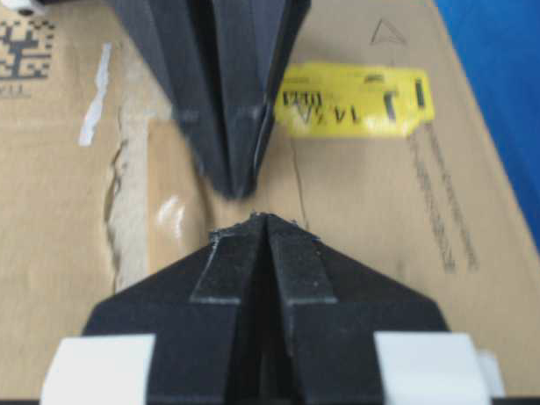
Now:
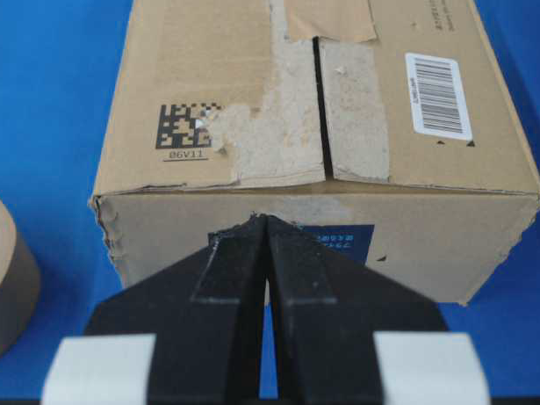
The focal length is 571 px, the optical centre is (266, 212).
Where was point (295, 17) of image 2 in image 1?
hidden
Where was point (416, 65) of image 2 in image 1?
hidden
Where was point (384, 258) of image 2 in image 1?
out of view
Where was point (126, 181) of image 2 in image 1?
out of view
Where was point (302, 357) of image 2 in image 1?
on the gripper
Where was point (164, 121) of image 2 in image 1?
out of view
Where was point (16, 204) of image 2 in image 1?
out of view
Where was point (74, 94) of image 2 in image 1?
out of view
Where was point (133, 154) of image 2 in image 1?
out of view
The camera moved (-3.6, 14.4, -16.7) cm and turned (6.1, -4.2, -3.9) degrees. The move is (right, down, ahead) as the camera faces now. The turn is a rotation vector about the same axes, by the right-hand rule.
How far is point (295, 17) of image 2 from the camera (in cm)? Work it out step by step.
Same point in image 1: hidden, so can't triangulate
Estimated depth ≈ 32.4 cm
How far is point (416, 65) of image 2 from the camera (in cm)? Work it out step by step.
Same point in image 1: hidden, so can't triangulate
Estimated depth ≈ 30.5 cm
